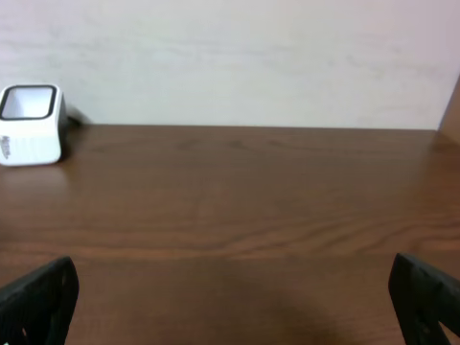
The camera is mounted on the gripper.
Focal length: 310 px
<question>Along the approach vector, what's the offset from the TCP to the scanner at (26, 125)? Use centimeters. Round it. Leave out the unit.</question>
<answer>34</answer>
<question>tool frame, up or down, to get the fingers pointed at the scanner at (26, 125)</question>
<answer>down</answer>
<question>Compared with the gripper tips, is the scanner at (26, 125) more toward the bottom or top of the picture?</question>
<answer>top</answer>
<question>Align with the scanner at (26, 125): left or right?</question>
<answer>left</answer>
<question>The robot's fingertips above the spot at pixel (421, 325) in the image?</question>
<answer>yes</answer>
